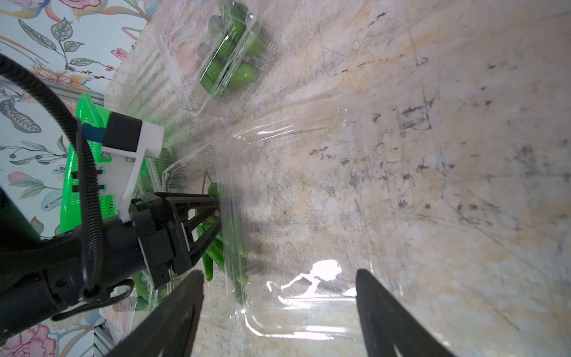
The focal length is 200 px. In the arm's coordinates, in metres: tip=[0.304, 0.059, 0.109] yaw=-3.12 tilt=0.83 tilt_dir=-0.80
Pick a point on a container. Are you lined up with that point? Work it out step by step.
Container: pixel (215, 82)
Where the gripper would land, going straight down: (349, 243)
Offset right in the image ≈ -0.147 m
Offset up in the image ≈ 0.169 m
Image right, in the arm's axes = (cos(yaw), sin(yaw)) = (cos(-3.12), sin(-3.12)) = (-1.000, -0.022)
Image up, in the arm's axes = (-sin(yaw), cos(yaw)) = (0.022, -1.000)
Move = offset right × image right + offset up × image up = -0.147 × (-1.000, -0.022) + 0.169 × (0.022, -1.000) = (0.151, -0.166) m
Target = tip + move = (0.304, 0.059) + (0.151, -0.166) = (0.455, -0.107) m
Length of the move = √(0.151² + (-0.166)²) = 0.224 m
Lined up (within 0.02 m)? 0.224 ≥ 0.02, so no
